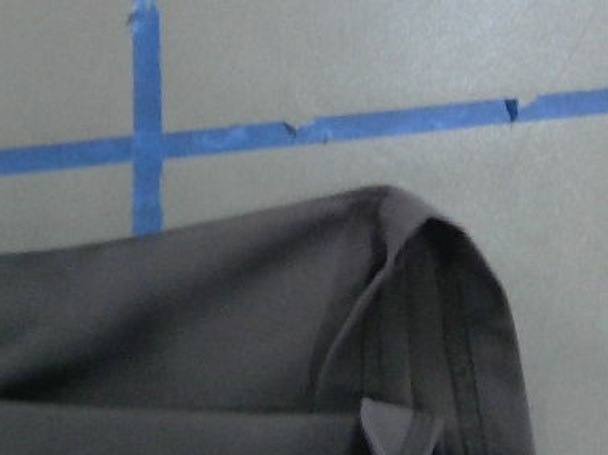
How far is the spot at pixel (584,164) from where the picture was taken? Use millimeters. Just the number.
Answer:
246
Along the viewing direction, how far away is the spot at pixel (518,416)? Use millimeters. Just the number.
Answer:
214
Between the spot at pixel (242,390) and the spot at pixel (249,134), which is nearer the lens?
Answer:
spot at pixel (242,390)
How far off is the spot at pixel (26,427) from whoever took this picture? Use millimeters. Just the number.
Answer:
218
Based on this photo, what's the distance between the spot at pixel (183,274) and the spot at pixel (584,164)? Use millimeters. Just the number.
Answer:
139
